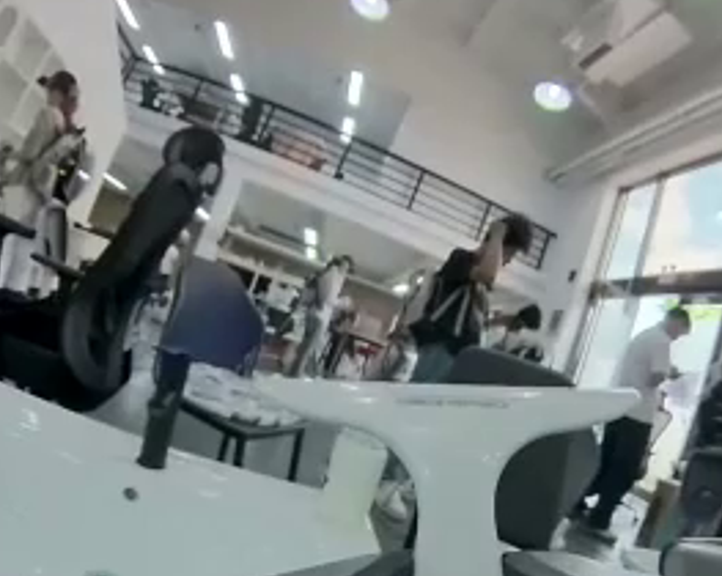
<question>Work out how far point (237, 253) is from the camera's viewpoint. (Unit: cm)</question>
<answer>Its depth is about 596.2 cm.</answer>
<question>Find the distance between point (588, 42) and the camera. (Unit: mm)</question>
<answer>That's 4015 mm.</answer>
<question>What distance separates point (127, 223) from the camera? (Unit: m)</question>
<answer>Point (127, 223) sits about 0.989 m away.</answer>
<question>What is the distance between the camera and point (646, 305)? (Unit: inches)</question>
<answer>Estimated at 160.3 in.</answer>
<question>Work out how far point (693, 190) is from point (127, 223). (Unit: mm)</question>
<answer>That's roughly 5517 mm.</answer>
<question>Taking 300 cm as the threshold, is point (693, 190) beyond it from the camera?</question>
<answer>yes</answer>
